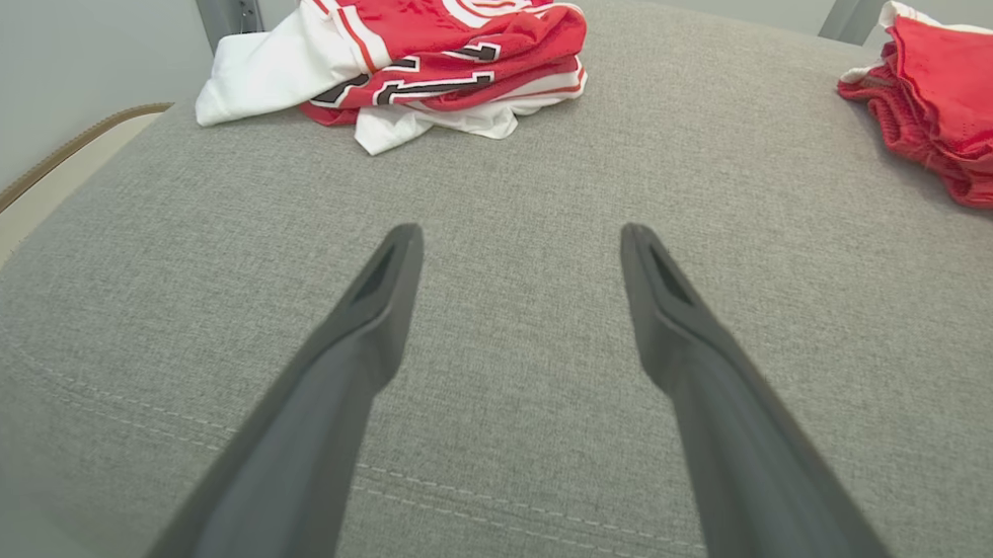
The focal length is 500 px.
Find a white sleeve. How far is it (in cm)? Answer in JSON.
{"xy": [278, 65], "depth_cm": 29.1}
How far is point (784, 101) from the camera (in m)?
0.34
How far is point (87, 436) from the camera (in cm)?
19.4
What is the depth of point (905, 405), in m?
0.20
